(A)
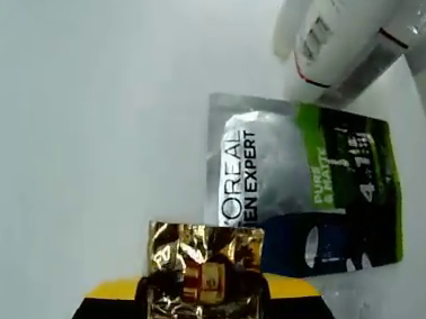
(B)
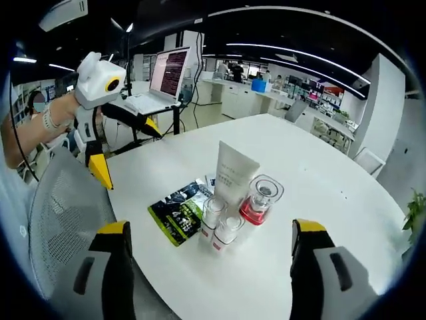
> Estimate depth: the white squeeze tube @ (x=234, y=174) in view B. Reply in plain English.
The camera is 168 mm from the white squeeze tube @ (x=234, y=174) in view B.
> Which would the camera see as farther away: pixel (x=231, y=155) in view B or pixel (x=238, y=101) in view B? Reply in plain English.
Pixel (x=238, y=101) in view B, I'd say.
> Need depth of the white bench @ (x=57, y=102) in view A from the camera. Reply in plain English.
I'd say 143 mm.
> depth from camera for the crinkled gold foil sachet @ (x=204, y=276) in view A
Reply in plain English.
The depth is 110 mm.
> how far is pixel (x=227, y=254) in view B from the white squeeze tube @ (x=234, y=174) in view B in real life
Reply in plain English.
About 164 mm.
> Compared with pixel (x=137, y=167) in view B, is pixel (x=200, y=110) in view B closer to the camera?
No
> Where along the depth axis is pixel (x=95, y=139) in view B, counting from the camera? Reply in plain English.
Somewhere near 134 mm.
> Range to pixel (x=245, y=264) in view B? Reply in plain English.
About 200 mm.
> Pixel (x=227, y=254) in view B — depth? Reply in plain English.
Maybe 215 mm.
